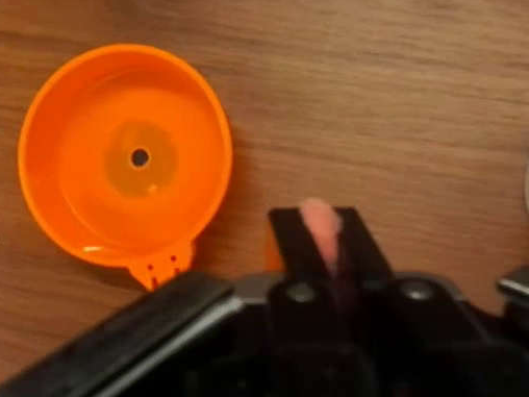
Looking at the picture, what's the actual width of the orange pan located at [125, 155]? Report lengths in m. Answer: 0.088 metres wide.
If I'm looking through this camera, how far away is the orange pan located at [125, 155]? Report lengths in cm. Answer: 32.7 centimetres, roughly.
